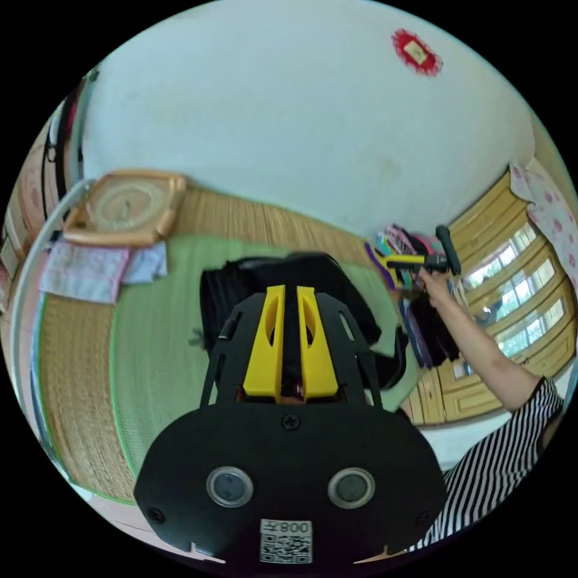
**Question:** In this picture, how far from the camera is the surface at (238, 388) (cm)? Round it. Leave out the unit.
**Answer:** 6

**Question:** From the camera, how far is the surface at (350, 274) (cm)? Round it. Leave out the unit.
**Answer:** 82

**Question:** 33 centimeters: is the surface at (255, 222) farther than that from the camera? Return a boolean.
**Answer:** true

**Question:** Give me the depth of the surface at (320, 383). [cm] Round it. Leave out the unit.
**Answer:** 6

